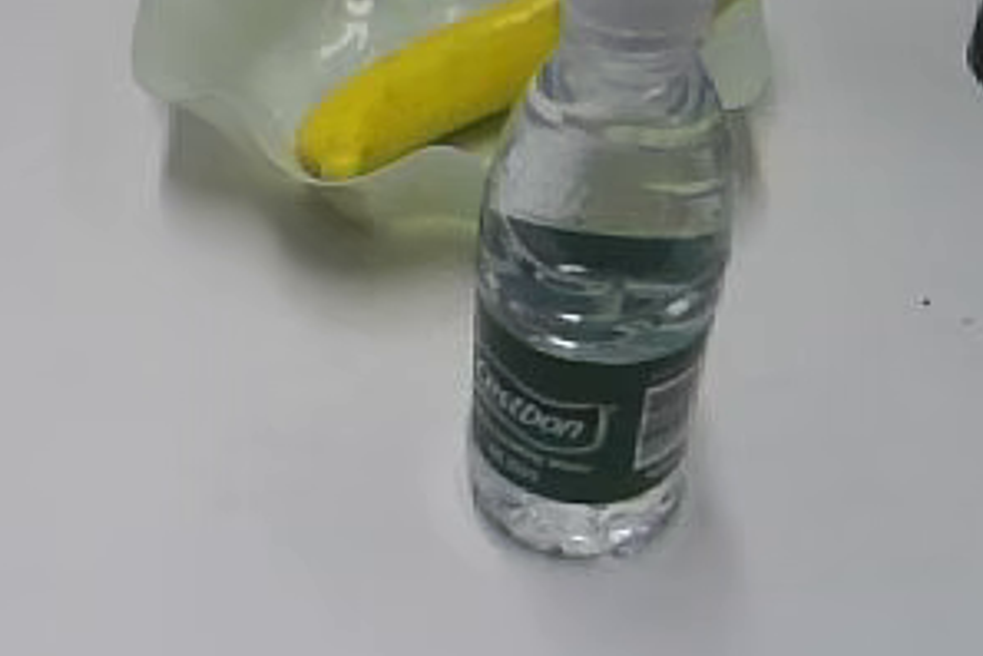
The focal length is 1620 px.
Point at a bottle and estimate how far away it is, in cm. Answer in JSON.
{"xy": [610, 183], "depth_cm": 35.0}
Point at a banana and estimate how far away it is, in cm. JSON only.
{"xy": [471, 67], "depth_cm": 53.8}
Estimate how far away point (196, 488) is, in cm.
46.2
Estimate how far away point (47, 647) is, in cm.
42.8
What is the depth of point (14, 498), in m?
0.464
